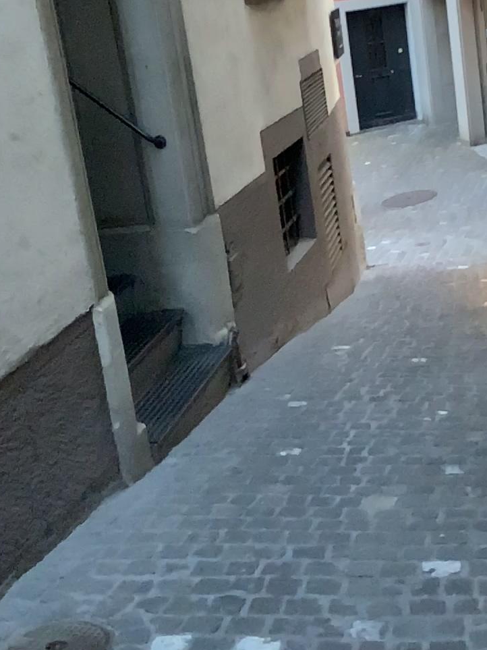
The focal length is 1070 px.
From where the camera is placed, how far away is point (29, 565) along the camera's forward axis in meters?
3.28

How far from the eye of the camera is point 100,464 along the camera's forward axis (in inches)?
152

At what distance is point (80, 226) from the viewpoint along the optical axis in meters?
3.71

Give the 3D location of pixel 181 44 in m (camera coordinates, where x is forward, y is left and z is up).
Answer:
(4.89, 0.29, 1.29)

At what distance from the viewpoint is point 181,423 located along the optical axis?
456 centimetres

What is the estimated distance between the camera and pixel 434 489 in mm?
3680

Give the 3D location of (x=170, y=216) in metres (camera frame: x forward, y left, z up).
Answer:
(4.96, 0.33, 0.50)

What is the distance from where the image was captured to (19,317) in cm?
329

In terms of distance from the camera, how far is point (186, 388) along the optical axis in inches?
188

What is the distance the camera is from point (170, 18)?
15.8ft

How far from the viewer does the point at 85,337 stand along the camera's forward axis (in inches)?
147
